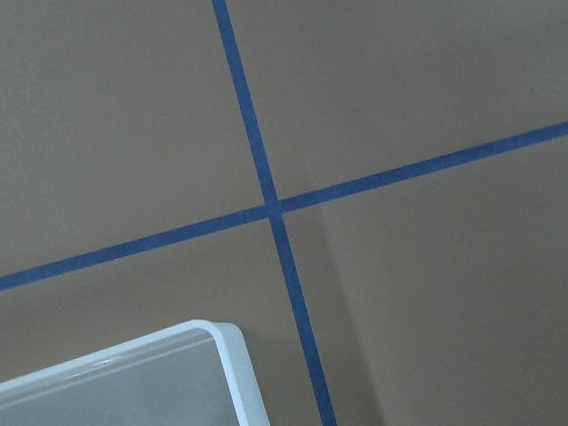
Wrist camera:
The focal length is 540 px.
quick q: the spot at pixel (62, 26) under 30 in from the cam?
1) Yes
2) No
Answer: 1
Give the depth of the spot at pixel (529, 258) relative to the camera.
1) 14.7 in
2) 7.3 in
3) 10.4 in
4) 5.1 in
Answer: 1
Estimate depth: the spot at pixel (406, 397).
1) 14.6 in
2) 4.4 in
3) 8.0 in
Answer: 1
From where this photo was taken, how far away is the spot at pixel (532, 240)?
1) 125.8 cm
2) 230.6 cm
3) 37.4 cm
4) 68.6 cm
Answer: 3
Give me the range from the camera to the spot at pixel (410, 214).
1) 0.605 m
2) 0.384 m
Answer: 2
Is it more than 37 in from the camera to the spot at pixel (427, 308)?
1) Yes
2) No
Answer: 2
